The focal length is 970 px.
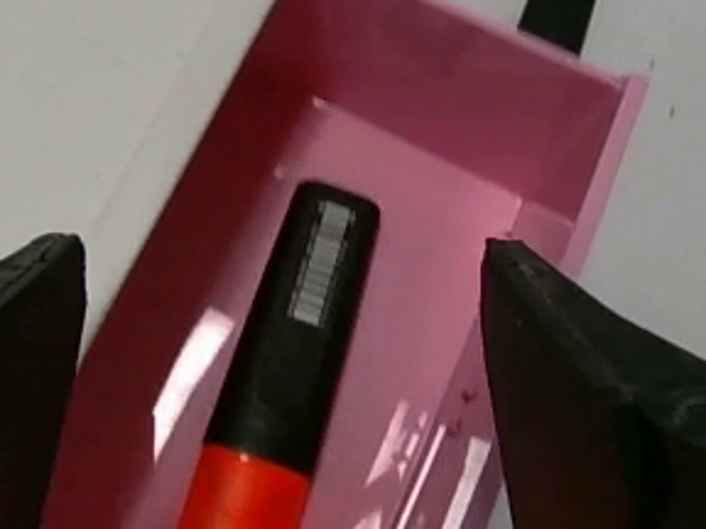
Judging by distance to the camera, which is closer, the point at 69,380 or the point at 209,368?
the point at 69,380

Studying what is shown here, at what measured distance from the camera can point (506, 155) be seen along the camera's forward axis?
0.26 meters

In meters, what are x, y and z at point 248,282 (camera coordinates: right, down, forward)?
(-0.028, 0.004, 0.258)

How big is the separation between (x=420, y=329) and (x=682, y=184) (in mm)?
168

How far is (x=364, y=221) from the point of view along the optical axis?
251mm

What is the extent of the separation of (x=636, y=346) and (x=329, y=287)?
146mm

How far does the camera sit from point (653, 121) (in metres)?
0.38

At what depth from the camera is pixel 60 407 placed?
138 millimetres

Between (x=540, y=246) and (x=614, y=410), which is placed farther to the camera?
(x=540, y=246)

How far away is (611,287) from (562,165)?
0.426 feet

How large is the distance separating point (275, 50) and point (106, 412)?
0.10 m

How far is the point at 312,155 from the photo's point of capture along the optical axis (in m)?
0.27

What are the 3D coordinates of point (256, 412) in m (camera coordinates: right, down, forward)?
(-0.023, 0.034, 0.230)

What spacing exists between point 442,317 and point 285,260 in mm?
46

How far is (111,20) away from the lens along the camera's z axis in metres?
0.19

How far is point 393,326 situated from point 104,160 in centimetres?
10.2

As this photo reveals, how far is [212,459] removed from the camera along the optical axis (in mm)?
227

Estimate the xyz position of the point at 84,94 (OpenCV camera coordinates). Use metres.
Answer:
(-0.053, -0.034, 0.186)

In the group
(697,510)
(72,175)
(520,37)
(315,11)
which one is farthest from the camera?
(315,11)

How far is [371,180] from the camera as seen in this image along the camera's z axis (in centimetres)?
26.9

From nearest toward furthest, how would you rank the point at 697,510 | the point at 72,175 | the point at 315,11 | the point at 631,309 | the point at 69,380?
the point at 697,510
the point at 69,380
the point at 72,175
the point at 315,11
the point at 631,309

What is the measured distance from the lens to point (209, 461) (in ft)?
0.75

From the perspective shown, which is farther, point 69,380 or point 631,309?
point 631,309
